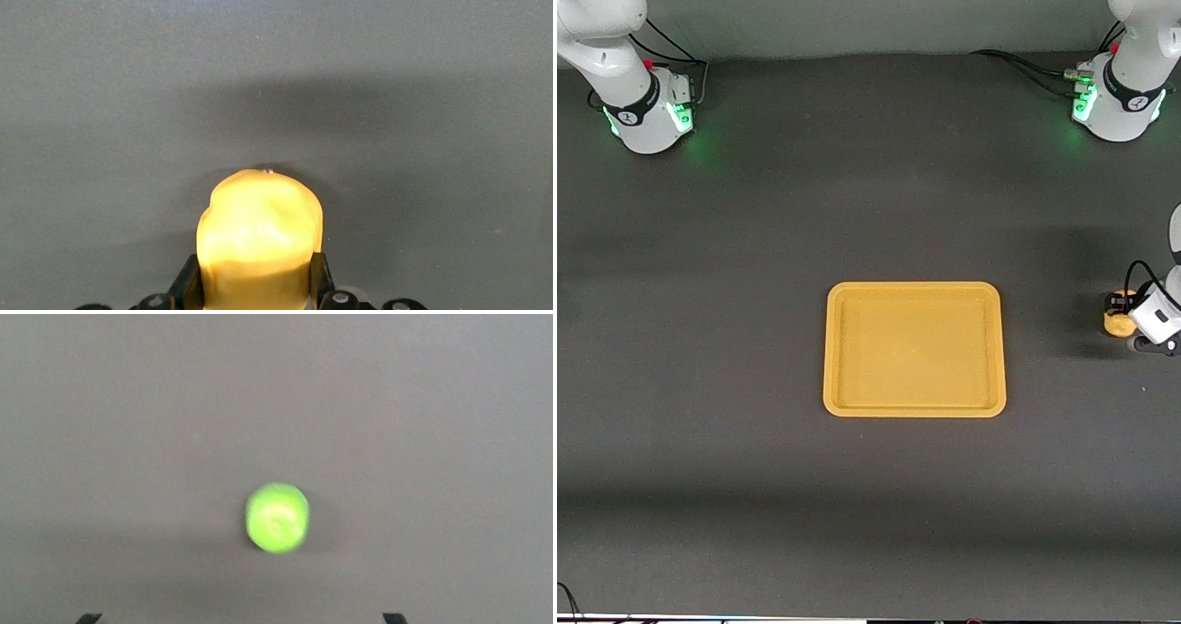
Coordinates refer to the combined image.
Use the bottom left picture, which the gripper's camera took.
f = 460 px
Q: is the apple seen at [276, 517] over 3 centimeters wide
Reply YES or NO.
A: YES
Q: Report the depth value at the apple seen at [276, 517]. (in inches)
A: 19.1
